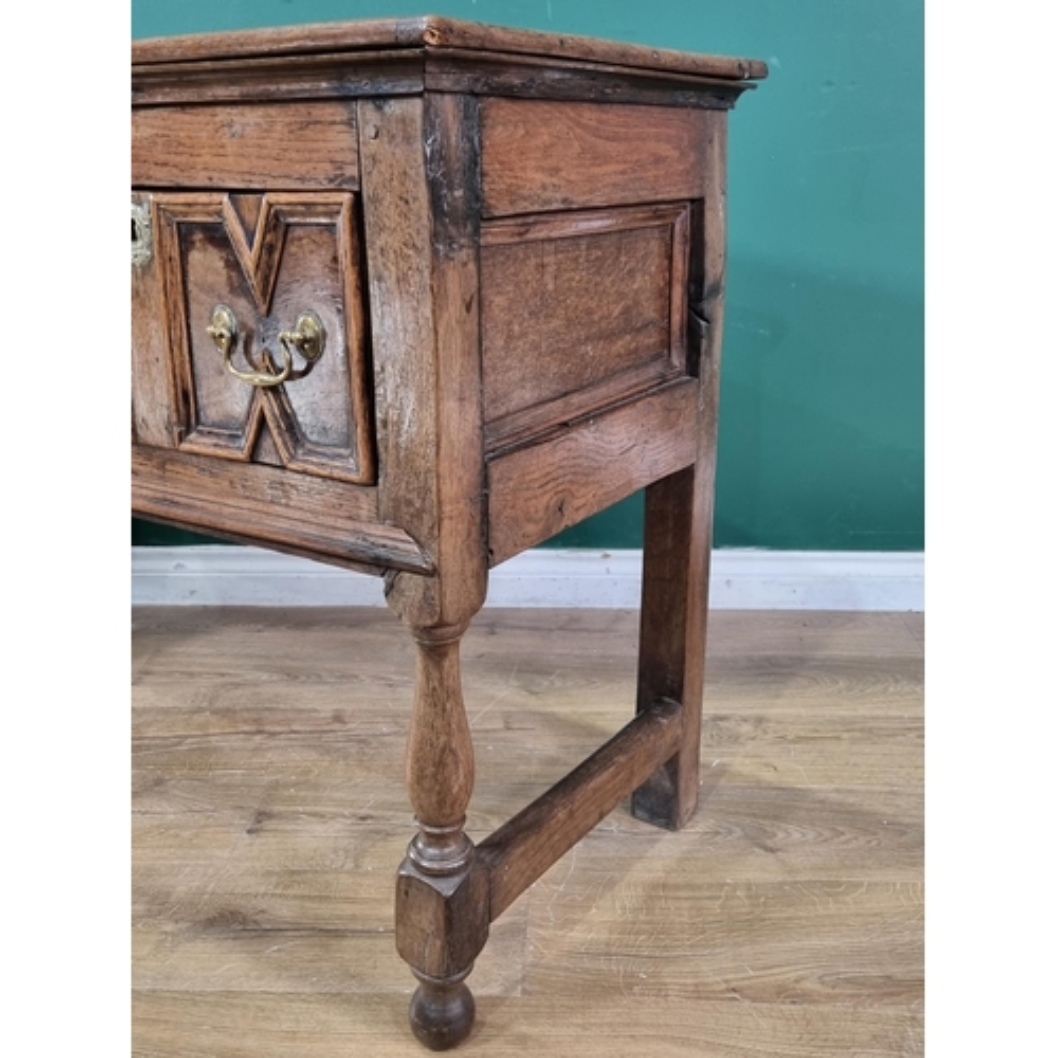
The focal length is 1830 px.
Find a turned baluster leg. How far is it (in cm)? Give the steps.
Position in the image: (439, 849)
Edges: (439, 629), (443, 1048)
Size in the image = sqrt((443 - 439)^2 + (1048 - 629)^2) = 419 px
True size: about 34.9 cm
Depth = focal length * true size / size in the image = 1830 * 34.9 / 419 = 152.4 cm
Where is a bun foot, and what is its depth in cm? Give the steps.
Position in the image: (441, 1012)
Edges: (439, 1050), (443, 980)
Size in the image = sqrt((443 - 439)^2 + (1050 - 980)^2) = 70 px
True size: about 5.9 cm
Depth = focal length * true size / size in the image = 1830 * 5.9 / 70 = 154.2 cm
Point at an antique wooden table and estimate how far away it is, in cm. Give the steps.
Position in the image: (445, 365)
Edges: (369, 26), (470, 1025)
Size in the image = sqrt((470 - 369)^2 + (1025 - 26)^2) = 1004 px
True size: about 79.8 cm
Depth = focal length * true size / size in the image = 1830 * 79.8 / 1004 = 145.5 cm
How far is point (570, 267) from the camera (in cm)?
152.7
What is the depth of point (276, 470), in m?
1.477
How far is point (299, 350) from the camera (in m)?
1.420
